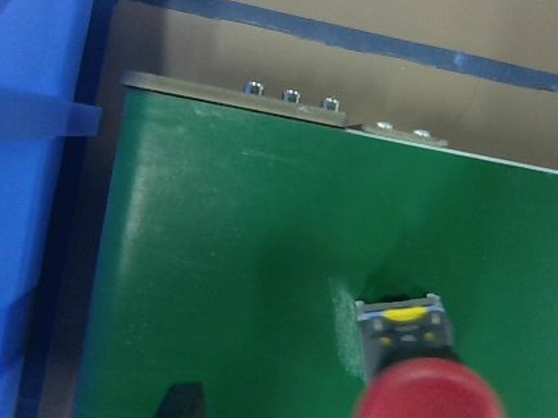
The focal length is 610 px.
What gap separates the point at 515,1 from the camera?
28.4cm

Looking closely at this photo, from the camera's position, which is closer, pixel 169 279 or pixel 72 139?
pixel 169 279

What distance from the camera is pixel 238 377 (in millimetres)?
228

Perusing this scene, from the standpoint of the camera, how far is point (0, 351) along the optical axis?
256 millimetres

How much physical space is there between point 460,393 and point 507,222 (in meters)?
0.071

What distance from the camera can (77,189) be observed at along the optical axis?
0.286 meters

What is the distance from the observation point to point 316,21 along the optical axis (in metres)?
0.285

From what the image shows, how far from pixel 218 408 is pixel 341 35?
0.172m

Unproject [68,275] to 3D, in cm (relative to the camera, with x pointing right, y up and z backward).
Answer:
(-9.5, -3.0, -29.0)

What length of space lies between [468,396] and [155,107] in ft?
0.458

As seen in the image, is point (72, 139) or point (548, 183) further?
point (72, 139)

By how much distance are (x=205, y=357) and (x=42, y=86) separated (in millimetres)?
117

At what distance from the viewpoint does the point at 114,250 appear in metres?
0.222

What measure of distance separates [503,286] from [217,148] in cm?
11.7

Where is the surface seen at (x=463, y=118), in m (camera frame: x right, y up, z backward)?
(0.090, 0.044, -0.291)

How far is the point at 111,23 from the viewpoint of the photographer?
0.282 metres

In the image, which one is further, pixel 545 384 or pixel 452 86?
pixel 452 86

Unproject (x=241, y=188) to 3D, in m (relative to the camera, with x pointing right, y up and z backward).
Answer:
(-0.013, 0.007, -0.220)

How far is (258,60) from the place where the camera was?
0.286 metres

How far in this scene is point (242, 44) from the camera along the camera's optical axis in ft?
0.936
